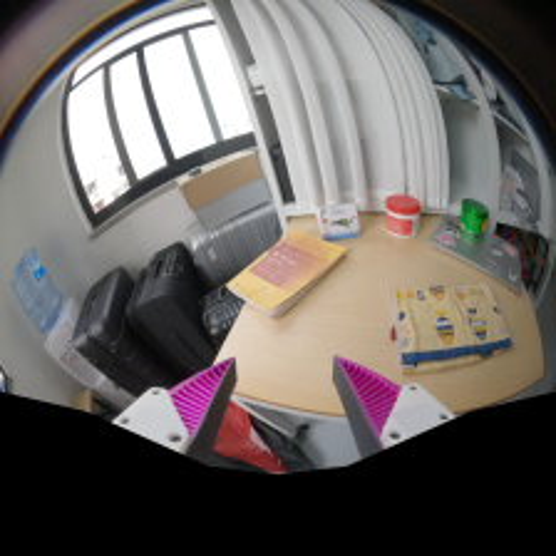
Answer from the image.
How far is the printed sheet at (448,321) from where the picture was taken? The scene depth at the printed sheet at (448,321) is 0.279 metres.
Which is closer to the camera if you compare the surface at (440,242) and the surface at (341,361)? Looking at the surface at (440,242) and the surface at (341,361), the camera sits closer to the surface at (341,361).
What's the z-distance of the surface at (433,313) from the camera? The camera sees the surface at (433,313) at a depth of 0.305 metres.
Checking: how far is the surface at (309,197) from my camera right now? In camera coordinates, the surface at (309,197) has a depth of 0.558 metres.
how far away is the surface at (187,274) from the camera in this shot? The surface at (187,274) is at a depth of 0.887 metres.
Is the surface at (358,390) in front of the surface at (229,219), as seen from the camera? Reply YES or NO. YES.
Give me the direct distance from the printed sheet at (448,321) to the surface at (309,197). The real-world distance between the printed sheet at (448,321) and the surface at (309,197) is approximately 0.454 metres.
